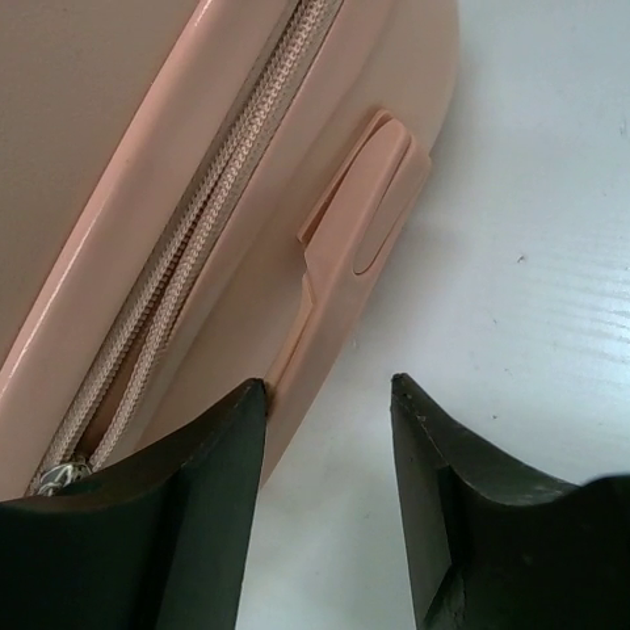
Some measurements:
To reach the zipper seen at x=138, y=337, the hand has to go left.
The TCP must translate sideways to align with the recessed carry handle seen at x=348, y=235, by 0.6 centimeters to the right.
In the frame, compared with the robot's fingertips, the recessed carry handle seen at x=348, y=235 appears higher.
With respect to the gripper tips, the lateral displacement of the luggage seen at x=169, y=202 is 3.1 centimeters to the left.
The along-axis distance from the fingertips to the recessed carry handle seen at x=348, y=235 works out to 2.4 centimeters.
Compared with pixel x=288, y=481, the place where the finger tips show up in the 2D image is higher.
